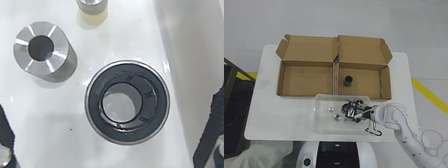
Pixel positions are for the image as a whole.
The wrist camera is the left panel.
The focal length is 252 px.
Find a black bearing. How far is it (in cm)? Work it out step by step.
Position in the image: (129, 134)
Opposite edges: (84, 102), (169, 102)
Span in the image = 169 - 84 = 85 px
True span: about 5.0 cm
Depth = focal length * true span / span in the image = 252 * 5.0 / 85 = 14.8 cm
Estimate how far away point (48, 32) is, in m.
0.172
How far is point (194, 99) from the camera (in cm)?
20.4
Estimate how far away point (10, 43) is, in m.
0.221
